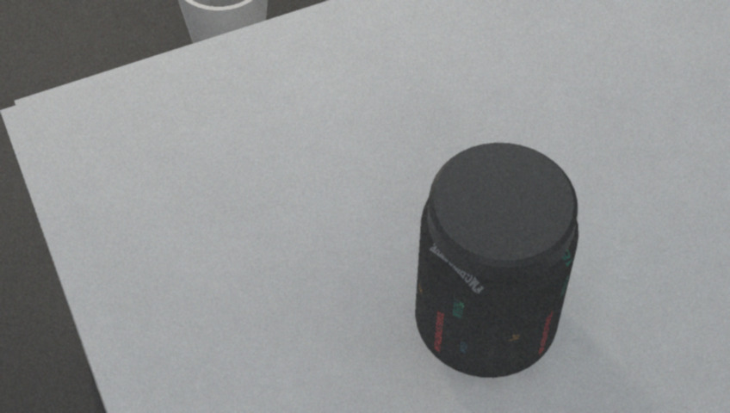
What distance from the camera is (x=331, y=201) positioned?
0.680 metres

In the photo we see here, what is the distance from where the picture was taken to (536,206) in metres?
0.562

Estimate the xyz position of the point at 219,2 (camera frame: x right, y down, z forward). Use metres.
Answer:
(-0.108, -0.151, 1.060)

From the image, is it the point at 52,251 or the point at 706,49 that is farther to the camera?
the point at 706,49

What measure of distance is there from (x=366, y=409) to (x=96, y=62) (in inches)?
20.76

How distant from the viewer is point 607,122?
0.706m

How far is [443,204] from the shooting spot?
563 mm

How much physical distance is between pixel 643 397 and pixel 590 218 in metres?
0.094

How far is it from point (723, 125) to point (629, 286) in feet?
0.350

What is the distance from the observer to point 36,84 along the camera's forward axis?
1057mm

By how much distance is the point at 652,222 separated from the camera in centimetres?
67.4

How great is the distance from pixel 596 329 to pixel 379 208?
11.6 cm

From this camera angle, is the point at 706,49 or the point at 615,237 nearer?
the point at 615,237

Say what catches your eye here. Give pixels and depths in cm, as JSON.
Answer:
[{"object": "jar", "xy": [495, 259], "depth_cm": 54.9}]

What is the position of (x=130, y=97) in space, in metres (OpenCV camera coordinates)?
(-0.116, -0.054, 0.713)

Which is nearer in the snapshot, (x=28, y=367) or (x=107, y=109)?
(x=107, y=109)

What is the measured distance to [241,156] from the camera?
69.4 cm

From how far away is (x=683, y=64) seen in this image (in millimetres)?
726
